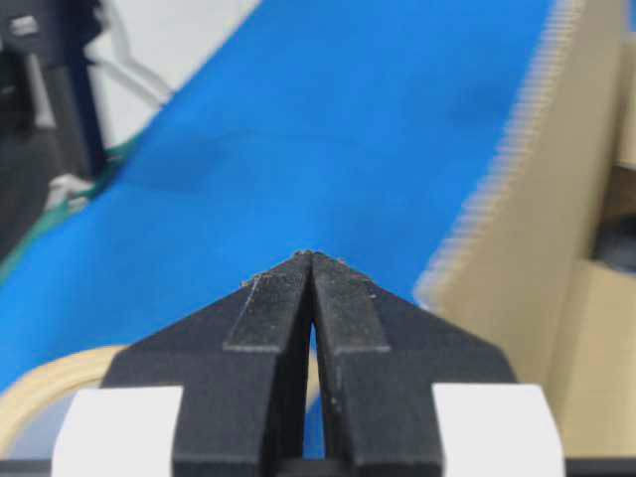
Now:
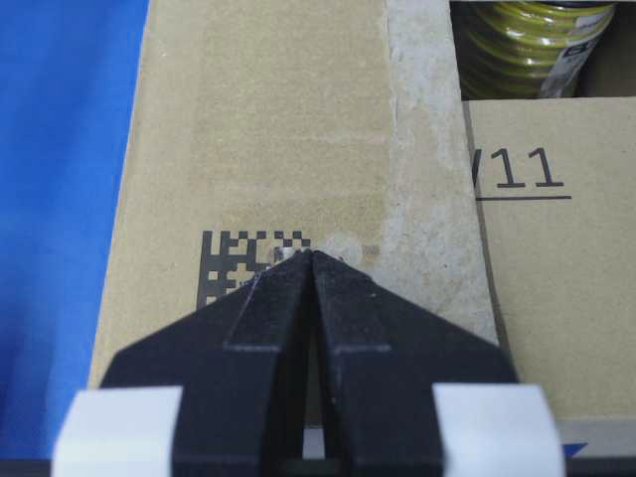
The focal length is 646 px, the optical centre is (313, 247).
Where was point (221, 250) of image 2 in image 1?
out of view
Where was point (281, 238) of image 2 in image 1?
out of view
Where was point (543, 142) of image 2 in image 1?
out of view
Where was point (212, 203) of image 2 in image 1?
out of view
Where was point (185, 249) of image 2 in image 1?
out of view
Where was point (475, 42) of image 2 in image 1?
out of view
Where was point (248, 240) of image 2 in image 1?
out of view
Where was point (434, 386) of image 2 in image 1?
on the gripper
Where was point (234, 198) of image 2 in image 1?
out of view
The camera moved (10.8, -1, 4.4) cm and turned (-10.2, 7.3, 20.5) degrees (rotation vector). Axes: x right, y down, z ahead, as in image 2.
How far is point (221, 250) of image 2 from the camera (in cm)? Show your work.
Match in image 1: out of view, so can't triangulate
Depth: about 15.5 cm
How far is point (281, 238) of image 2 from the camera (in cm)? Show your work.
Match in image 1: out of view, so can't triangulate
Depth: about 15.7 cm
